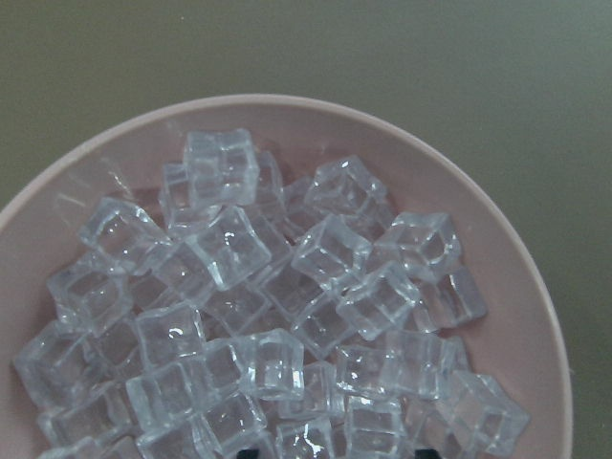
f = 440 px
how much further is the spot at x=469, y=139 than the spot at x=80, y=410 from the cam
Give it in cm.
10.5cm
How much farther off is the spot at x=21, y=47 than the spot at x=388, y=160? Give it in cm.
6.7cm
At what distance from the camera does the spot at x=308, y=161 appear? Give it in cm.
18.1cm
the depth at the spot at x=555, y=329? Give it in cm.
15.8cm
